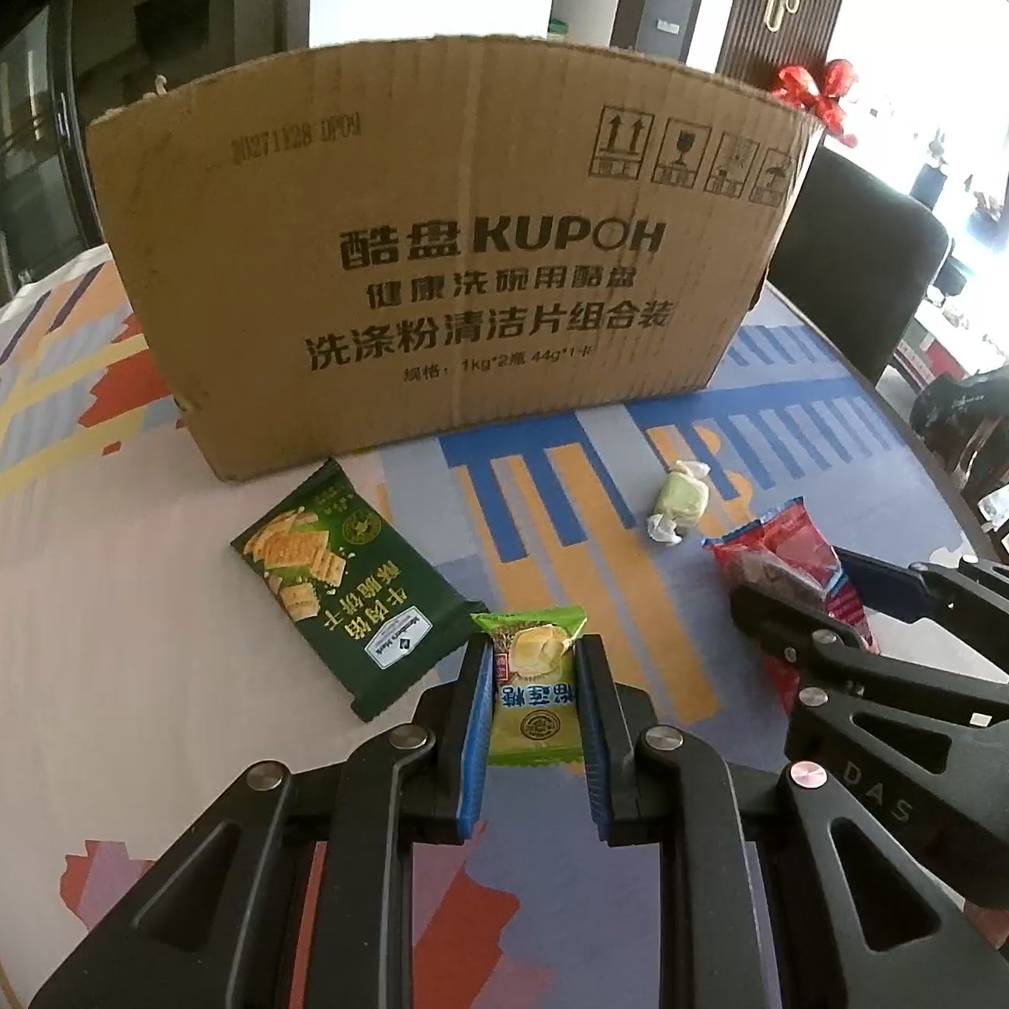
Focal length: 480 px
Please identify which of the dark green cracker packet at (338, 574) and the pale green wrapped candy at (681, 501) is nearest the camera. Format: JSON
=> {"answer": "dark green cracker packet"}
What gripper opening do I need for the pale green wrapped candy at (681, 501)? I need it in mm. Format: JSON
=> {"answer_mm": 19}
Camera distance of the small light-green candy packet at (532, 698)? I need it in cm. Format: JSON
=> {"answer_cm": 10.7}
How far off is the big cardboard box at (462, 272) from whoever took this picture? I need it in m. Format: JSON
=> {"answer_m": 0.126}
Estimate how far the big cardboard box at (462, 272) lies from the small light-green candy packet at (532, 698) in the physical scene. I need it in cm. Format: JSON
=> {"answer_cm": 12.0}
